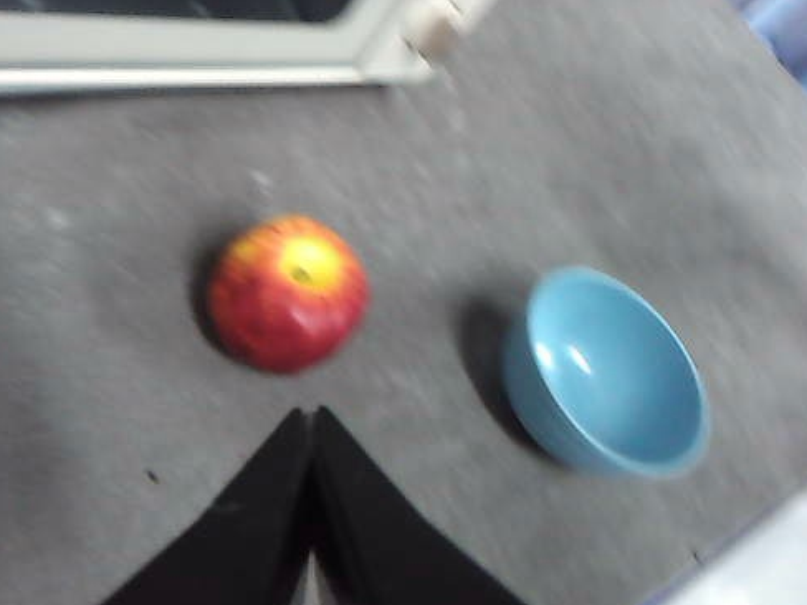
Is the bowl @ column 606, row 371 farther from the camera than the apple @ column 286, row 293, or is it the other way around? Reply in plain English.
In this photo, of the bowl @ column 606, row 371 and the apple @ column 286, row 293, the more distant one is the bowl.
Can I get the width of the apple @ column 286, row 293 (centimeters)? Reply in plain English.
The apple @ column 286, row 293 is roughly 8.0 cm across.
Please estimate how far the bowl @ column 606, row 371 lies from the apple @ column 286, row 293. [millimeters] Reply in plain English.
The real-world distance between the bowl @ column 606, row 371 and the apple @ column 286, row 293 is approximately 239 mm.
